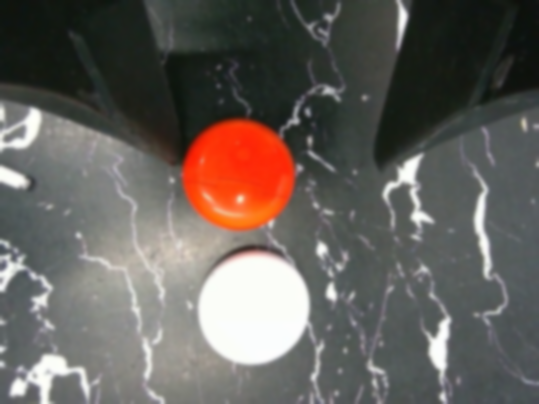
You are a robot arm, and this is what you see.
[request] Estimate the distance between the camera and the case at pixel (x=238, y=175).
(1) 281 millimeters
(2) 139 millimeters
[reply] 2
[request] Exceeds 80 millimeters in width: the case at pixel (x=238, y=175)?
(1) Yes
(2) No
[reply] 2
